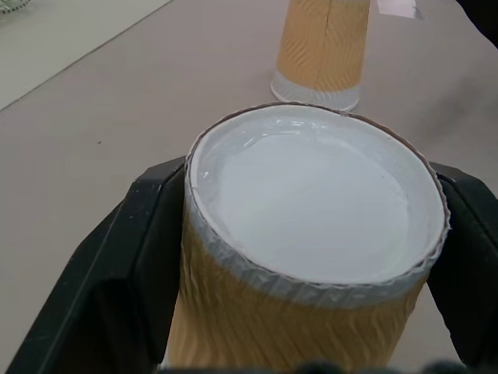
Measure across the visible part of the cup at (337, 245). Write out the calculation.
Actual span ≈ 4.8 cm
Opposite edges: (183, 230), (437, 255)
Span in the image = √((437 − 183)² + (255 − 230)²) = 255 px
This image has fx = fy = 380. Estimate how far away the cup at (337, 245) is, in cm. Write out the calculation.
Depth = focal length × actual span / span in the image = 380 × 4.8 / 255 = 7.2 cm
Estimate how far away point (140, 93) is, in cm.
28.1
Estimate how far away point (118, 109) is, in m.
0.261
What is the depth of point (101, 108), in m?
0.261
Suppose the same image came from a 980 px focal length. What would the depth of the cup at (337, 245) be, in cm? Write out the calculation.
Depth = focal length × actual span / span in the image = 980 × 4.8 / 255 = 18.4 cm
